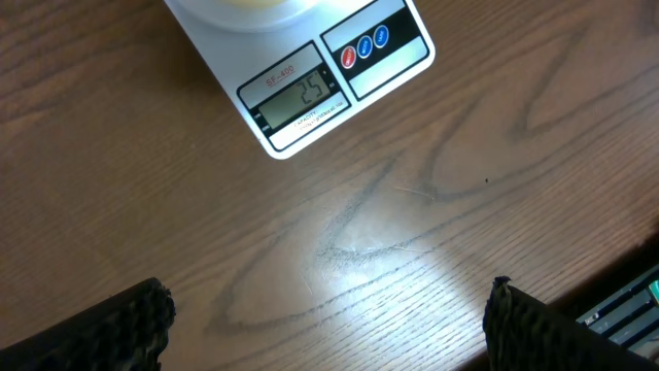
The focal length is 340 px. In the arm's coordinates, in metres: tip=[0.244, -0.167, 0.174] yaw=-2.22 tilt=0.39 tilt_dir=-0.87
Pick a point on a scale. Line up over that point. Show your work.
Scale: at (307, 58)
Spot straight below the gripper: (311, 210)
Gap right in the picture ≈ -0.003 m
Gap up in the picture ≈ 0.115 m
Picture right, in the arm's axes = (cos(yaw), sin(yaw)) = (cos(-2.22), sin(-2.22)) = (-0.605, -0.797)
Picture up, in the arm's axes = (-sin(yaw), cos(yaw)) = (0.797, -0.605)
Move = gap right × picture right + gap up × picture up = -0.003 × (-0.605, -0.797) + 0.115 × (0.797, -0.605) = (0.093, -0.067) m
Goal = tip + move = (0.244, -0.167) + (0.093, -0.067) = (0.337, -0.234) m
Length of the move = √(0.093² + (-0.067)²) = 0.115 m
Lined up already (within 0.02 m)? 0.115 ≥ 0.02, so no
